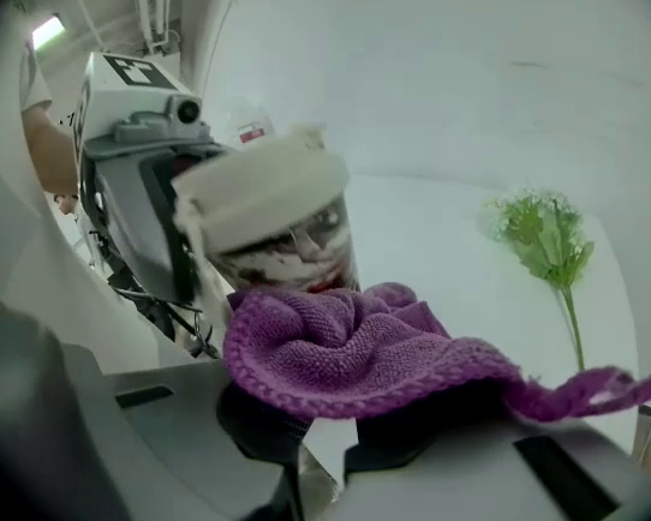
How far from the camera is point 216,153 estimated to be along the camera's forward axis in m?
0.123

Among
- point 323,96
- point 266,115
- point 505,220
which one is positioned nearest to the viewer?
point 505,220

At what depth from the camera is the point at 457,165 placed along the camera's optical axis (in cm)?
38.7

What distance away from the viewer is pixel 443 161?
16.15 inches

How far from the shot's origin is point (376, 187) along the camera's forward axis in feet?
1.710

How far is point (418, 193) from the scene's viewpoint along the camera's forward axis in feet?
1.343

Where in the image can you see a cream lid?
[267,207]

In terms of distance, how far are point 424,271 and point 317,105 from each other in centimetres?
82.9

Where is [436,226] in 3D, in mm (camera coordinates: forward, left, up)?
(298, -207, 62)

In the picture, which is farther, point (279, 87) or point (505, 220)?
point (279, 87)

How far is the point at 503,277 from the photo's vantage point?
0.174m

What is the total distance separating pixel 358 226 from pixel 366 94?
1.605 ft

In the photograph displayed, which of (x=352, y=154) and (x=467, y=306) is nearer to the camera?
(x=467, y=306)

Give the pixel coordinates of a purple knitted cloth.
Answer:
(364,345)

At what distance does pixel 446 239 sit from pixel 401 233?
0.082 meters

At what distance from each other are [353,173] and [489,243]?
2.059 feet

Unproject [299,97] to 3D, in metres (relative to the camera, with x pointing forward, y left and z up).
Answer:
(0.686, 0.147, 0.781)

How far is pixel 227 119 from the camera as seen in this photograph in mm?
891

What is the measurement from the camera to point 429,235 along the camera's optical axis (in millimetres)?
287
